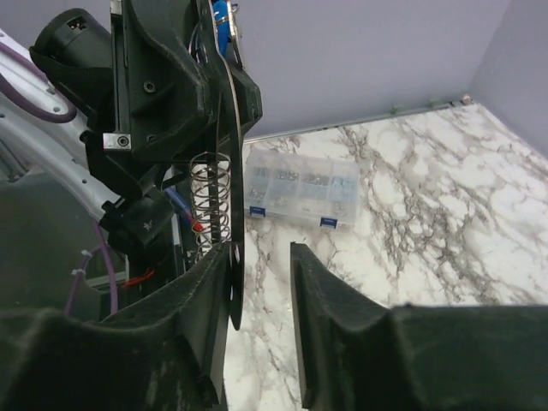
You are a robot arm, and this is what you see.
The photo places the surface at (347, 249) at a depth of 54.8 centimetres.
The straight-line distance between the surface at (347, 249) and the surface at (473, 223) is 23.2 centimetres.
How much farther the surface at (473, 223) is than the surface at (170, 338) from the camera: 51.6 centimetres.
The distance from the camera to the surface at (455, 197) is 61.8 centimetres.
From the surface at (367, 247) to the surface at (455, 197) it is 21.2 centimetres.
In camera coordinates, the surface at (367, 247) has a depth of 55.0 centimetres.
